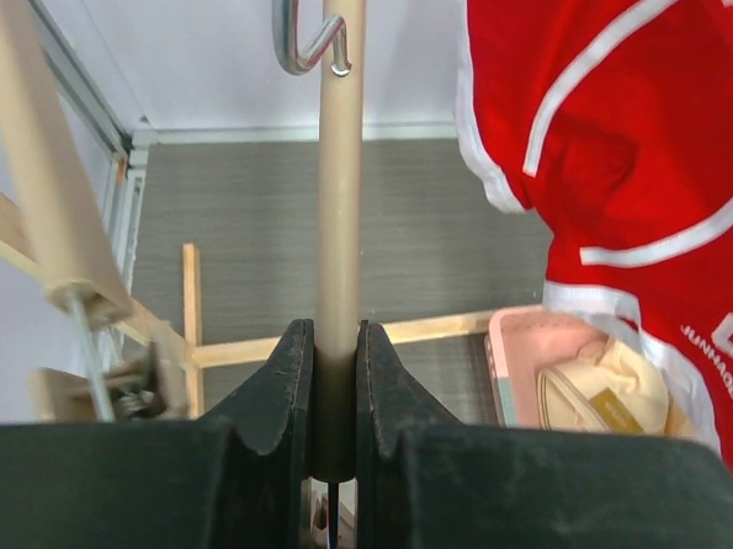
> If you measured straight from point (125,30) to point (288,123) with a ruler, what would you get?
Estimated: 22.0 cm.
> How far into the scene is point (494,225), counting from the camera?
The depth is 64.9 cm.
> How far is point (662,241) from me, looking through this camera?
The camera is 29.5 cm from point (662,241).
